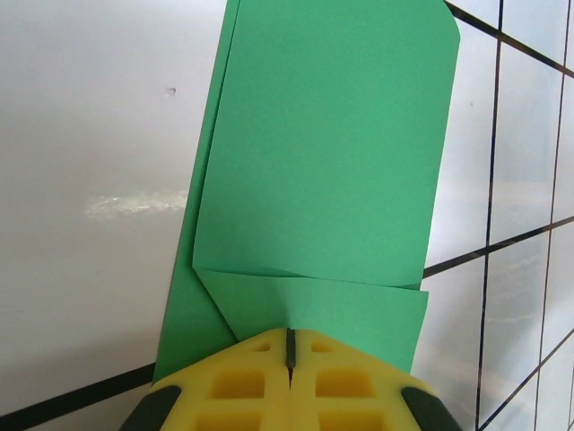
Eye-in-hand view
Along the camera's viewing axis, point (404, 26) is 0.115 m out.
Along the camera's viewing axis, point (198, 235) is 0.077 m out.
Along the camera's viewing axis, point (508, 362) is 0.208 m out.
